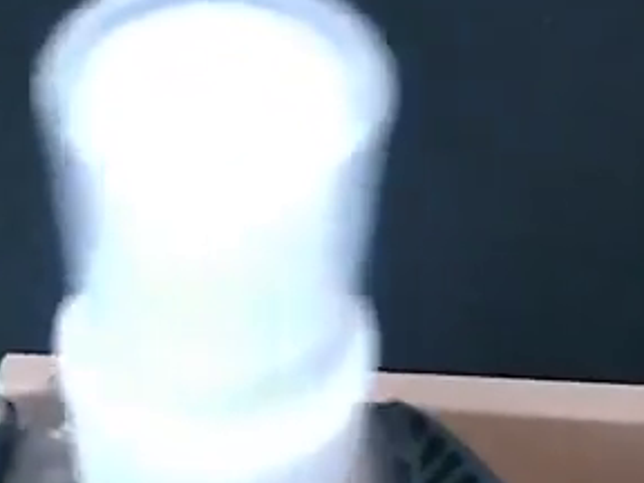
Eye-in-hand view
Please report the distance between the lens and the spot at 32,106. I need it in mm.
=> 208
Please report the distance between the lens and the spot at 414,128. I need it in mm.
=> 220
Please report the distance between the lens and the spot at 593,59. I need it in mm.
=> 233
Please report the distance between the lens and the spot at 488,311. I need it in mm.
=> 203
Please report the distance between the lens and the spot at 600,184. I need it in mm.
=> 219
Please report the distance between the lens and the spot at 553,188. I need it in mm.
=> 217
